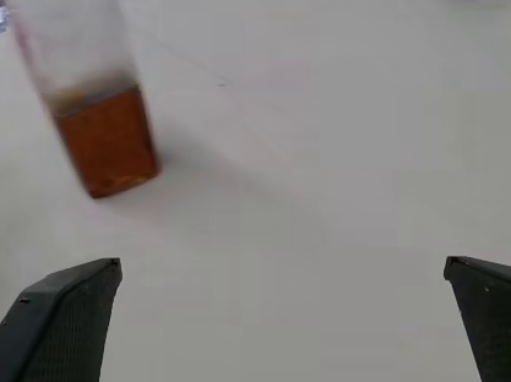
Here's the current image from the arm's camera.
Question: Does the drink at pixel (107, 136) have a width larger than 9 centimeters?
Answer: nope

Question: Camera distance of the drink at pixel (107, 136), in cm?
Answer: Roughly 29 centimeters from the viewpoint.

